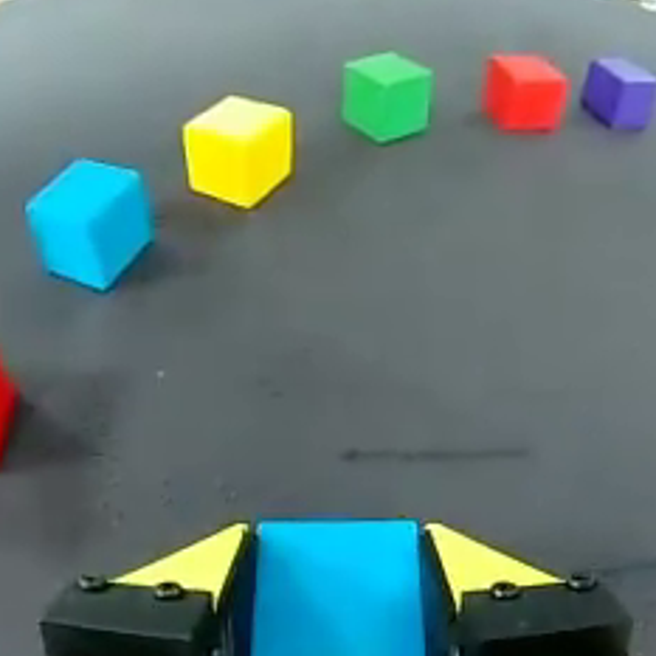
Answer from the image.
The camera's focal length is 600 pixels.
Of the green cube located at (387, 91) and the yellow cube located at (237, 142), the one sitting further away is the green cube.
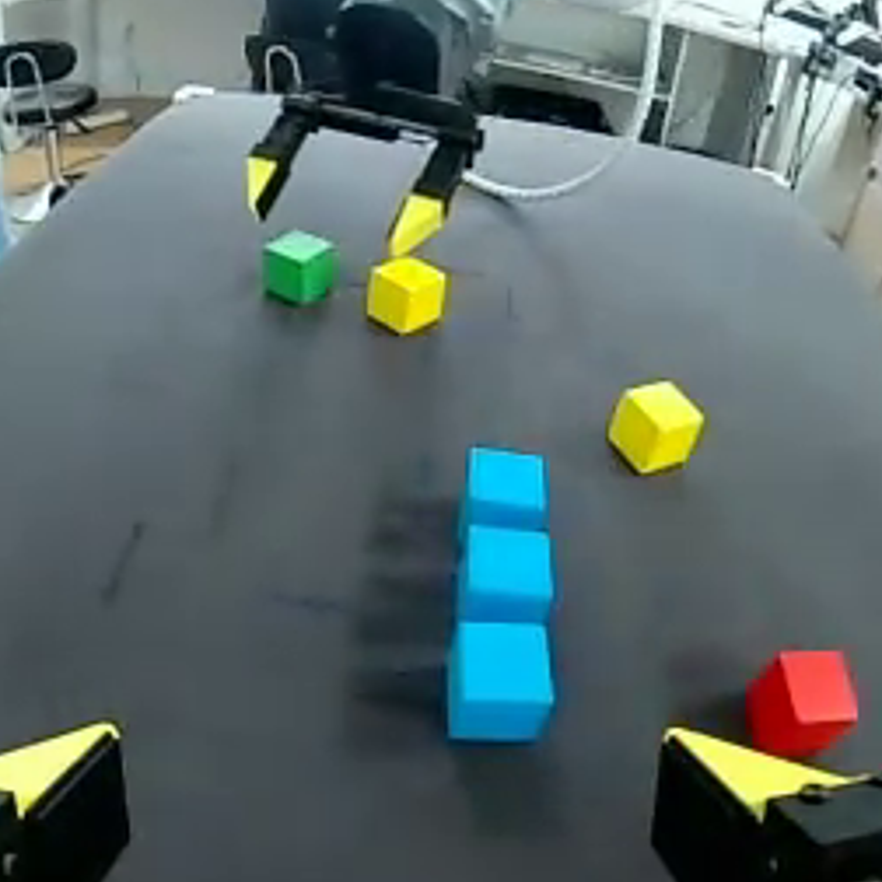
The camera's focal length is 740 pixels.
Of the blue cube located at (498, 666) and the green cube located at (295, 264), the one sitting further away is the green cube.
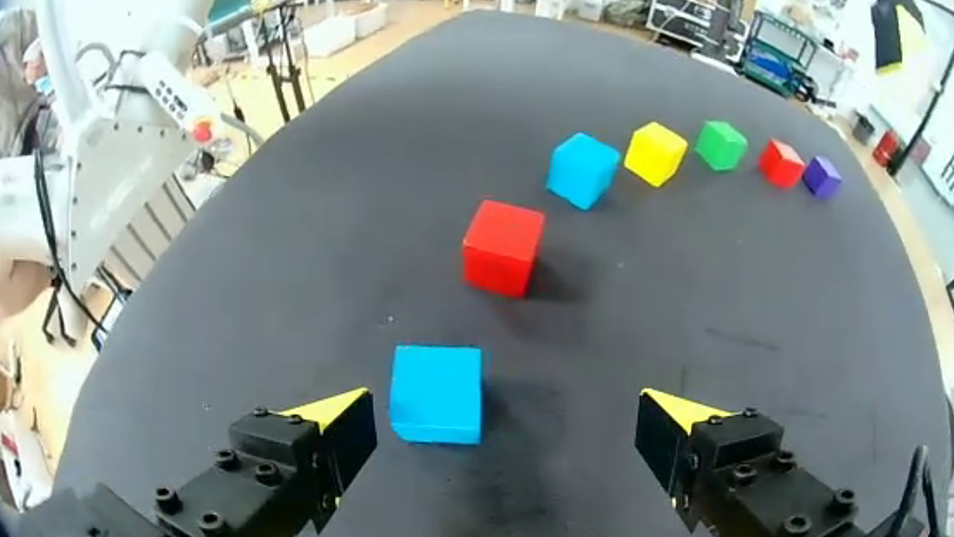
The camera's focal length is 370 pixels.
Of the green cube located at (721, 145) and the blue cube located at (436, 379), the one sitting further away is the green cube.
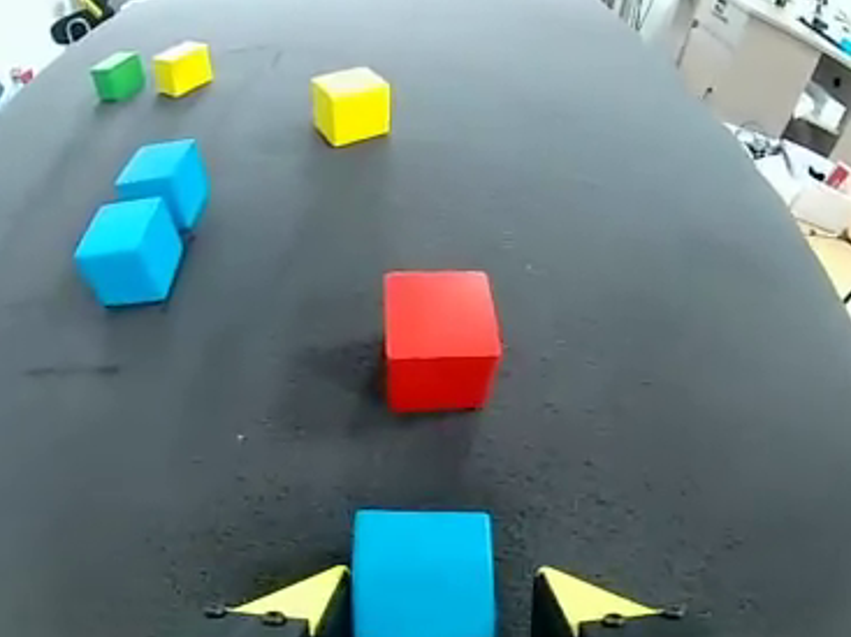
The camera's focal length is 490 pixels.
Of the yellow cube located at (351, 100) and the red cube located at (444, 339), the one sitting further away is the yellow cube.
